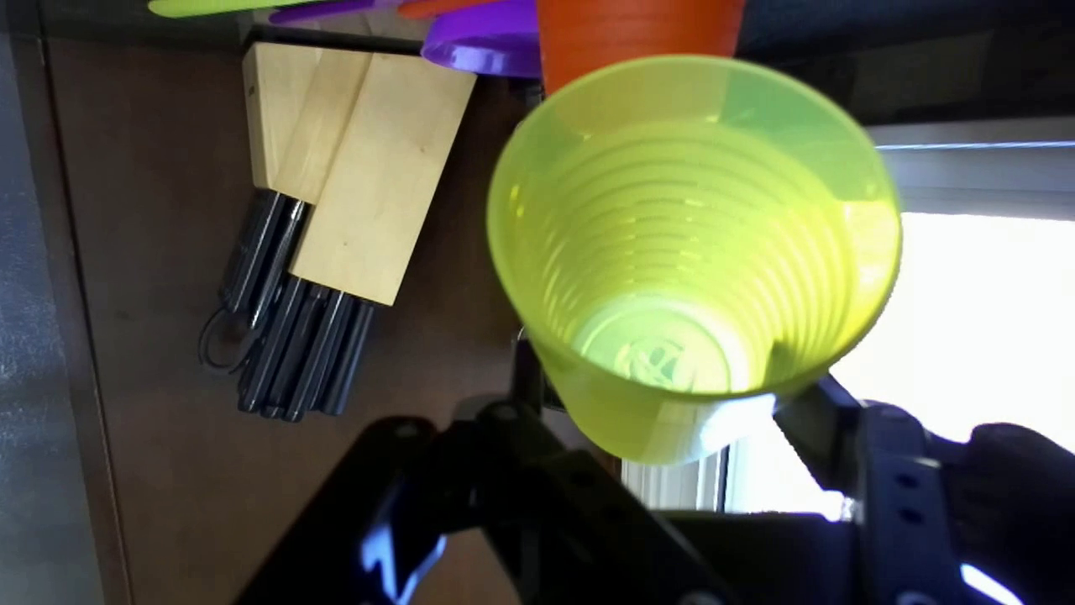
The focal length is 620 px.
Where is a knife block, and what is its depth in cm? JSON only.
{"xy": [353, 112], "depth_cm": 51.6}
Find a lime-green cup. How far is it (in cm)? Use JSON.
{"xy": [655, 190], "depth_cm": 16.2}
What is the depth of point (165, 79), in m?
0.548
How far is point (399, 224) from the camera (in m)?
0.552
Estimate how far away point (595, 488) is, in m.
0.092
